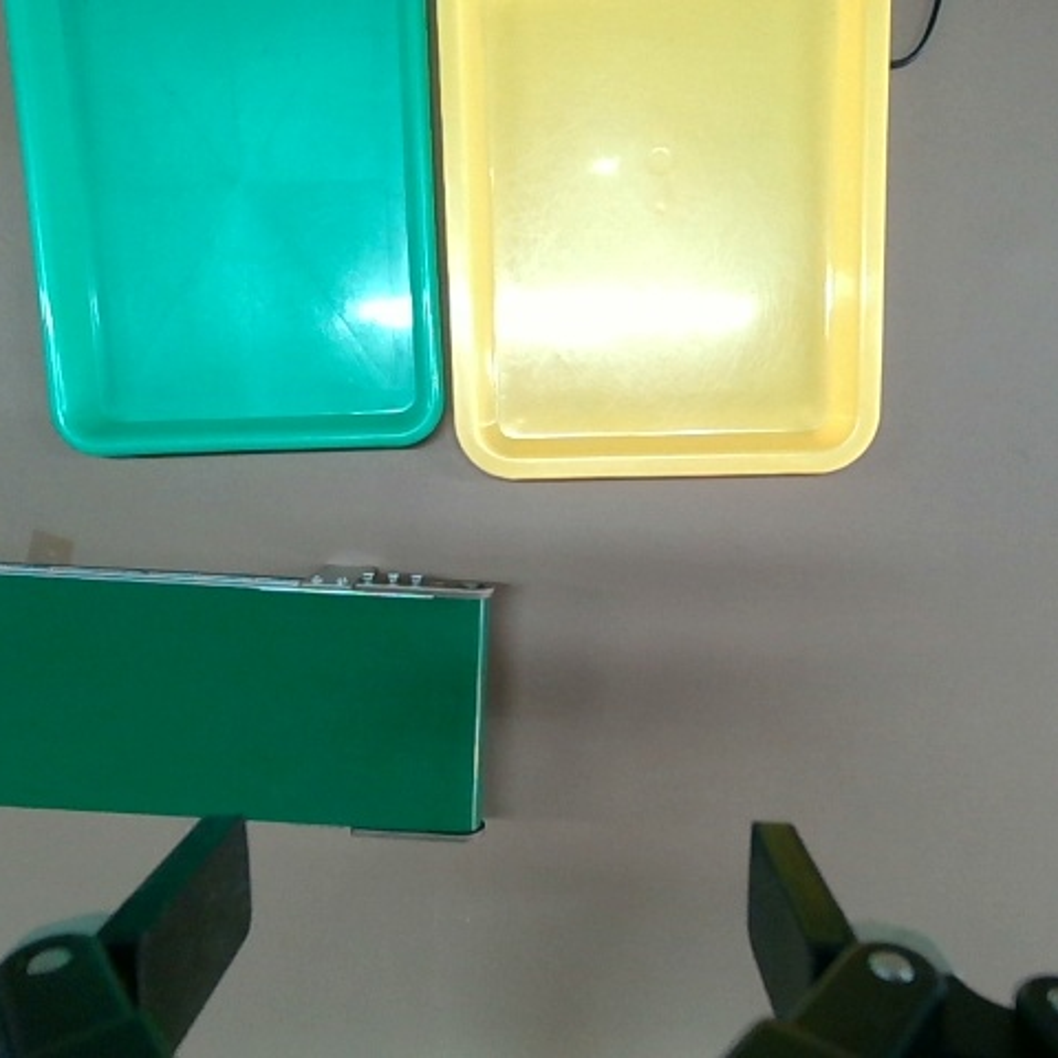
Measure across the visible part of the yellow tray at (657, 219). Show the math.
Real size ≈ 26.6 cm
Edges: (448, 240), (884, 240)
Size in pixels = 884 − 448 = 436 px
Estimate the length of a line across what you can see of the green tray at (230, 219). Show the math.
Real size ≈ 25.2 cm
Edges: (31, 230), (434, 214)
Size in pixels = √((434 − 31)² + (230 − 214)²) = 403 px
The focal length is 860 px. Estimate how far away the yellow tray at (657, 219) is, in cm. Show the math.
Depth = focal length × real size ÷ size in pixels = 860 × 26.6 ÷ 436 = 52.5 cm
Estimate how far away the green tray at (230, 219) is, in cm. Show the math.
Depth = focal length × real size ÷ size in pixels = 860 × 25.2 ÷ 403 = 53.8 cm
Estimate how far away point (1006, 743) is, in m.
0.585
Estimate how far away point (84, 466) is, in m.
0.571
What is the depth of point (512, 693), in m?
0.586
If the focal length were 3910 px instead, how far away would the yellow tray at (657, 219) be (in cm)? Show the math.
Depth = focal length × real size ÷ size in pixels = 3910 × 26.6 ÷ 436 = 238.5 cm
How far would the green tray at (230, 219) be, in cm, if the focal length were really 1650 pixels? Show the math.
Depth = focal length × real size ÷ size in pixels = 1650 × 25.2 ÷ 403 = 103.2 cm
